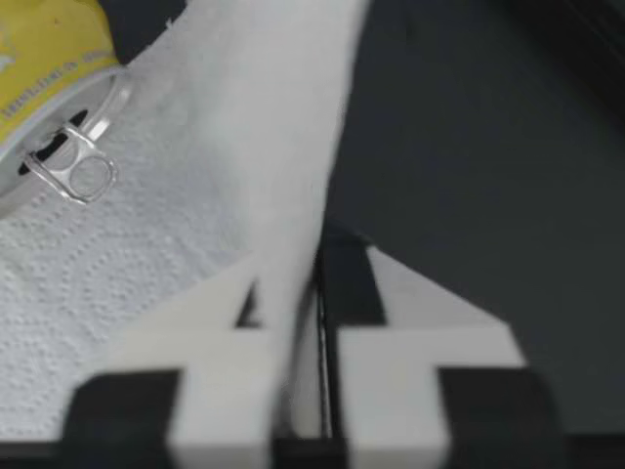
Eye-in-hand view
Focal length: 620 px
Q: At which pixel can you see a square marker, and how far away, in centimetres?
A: no square marker in view
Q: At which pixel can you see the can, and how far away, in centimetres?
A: (44, 44), 12.8 cm
